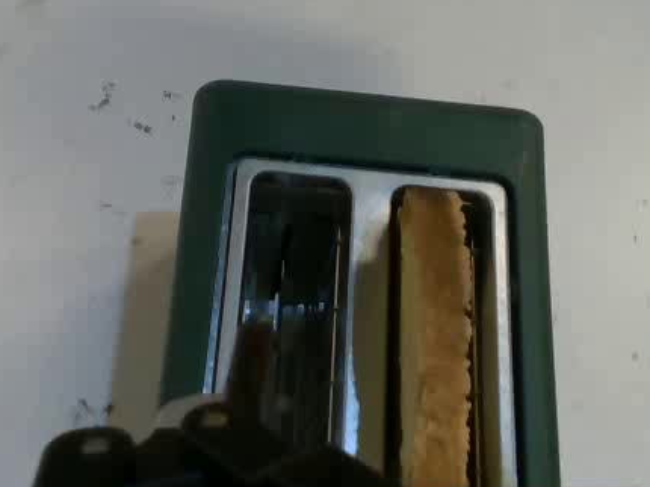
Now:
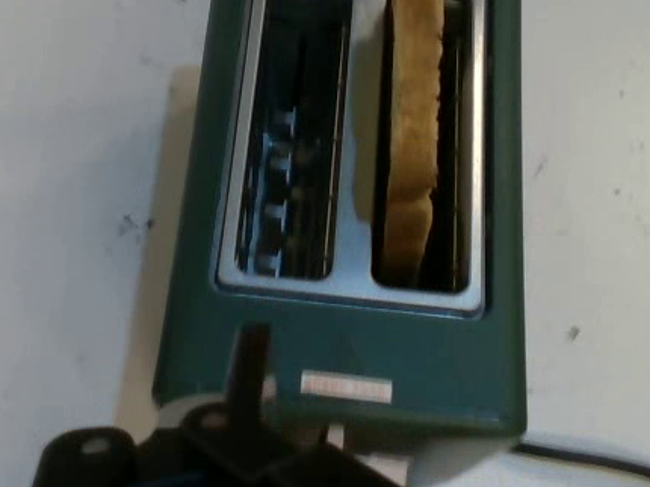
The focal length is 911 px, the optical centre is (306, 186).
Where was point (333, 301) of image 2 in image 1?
out of view
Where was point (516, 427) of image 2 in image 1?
out of view
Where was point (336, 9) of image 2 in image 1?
[329, 203]
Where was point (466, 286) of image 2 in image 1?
out of view
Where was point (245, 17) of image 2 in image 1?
[223, 228]
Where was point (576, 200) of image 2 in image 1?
[591, 366]
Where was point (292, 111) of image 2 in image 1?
[275, 299]
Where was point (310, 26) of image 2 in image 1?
[298, 218]
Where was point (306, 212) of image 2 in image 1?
[293, 429]
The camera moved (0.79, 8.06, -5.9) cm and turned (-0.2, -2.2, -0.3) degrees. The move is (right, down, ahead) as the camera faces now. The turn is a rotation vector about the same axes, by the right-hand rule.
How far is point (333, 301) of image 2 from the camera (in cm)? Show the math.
In image 1: out of view, so can't triangulate
Depth ~ 31.3 cm
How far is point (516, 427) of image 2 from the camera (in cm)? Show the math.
In image 1: out of view, so can't triangulate
Depth ~ 29.8 cm
